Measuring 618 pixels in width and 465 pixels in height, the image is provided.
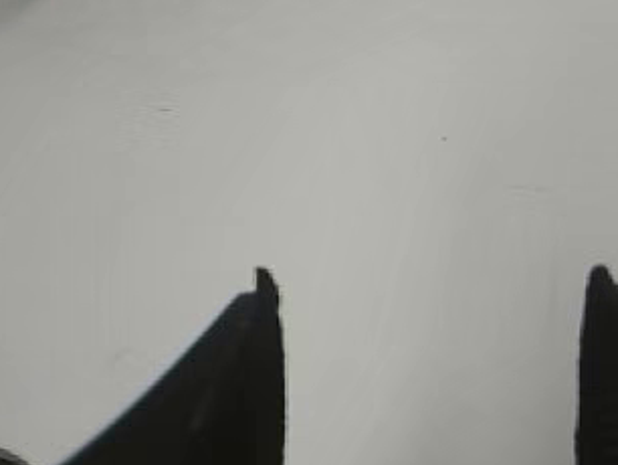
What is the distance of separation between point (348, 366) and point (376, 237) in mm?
53

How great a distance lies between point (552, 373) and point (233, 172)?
0.483 ft

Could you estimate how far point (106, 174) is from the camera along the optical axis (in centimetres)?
40.5

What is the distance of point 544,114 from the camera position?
406 mm

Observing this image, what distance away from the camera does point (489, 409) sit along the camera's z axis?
34.7 cm

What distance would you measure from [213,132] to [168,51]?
0.158ft

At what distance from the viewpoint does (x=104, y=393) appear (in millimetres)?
362

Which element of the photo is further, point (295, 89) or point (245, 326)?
point (295, 89)

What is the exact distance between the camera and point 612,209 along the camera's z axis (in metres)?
0.38

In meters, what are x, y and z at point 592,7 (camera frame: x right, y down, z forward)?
(0.128, -0.102, 0.432)

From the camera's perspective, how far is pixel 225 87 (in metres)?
0.42

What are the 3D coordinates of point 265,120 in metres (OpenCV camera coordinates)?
(-0.018, -0.046, 0.413)

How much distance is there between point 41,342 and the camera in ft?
1.22

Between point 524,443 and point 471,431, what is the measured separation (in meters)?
0.02

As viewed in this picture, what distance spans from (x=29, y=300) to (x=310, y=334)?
102mm

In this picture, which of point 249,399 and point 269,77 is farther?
point 269,77

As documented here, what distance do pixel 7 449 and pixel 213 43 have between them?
18.2 centimetres

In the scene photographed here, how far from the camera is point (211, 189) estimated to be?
15.70 inches

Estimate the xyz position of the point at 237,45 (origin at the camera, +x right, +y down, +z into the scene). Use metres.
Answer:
(-0.031, -0.081, 0.433)

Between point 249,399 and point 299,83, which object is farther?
point 299,83

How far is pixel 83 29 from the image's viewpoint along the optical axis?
44.3 centimetres
